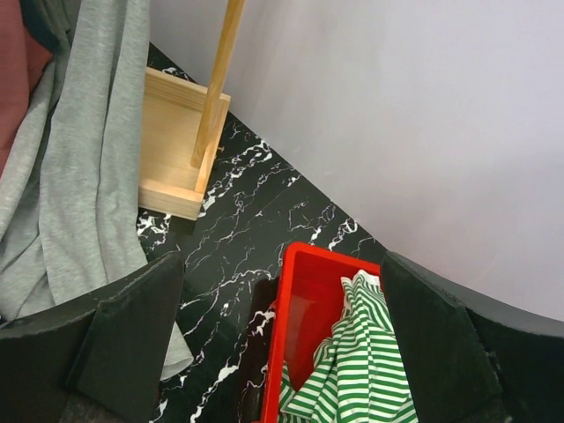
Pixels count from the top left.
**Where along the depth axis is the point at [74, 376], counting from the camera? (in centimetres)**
7.2 centimetres

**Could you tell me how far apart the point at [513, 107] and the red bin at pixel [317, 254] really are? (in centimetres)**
29.3 centimetres

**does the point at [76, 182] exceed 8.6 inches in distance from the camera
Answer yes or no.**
yes

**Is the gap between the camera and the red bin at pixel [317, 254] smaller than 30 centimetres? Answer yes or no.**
no

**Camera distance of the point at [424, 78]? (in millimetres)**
428 millimetres

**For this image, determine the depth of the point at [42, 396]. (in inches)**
2.5 inches

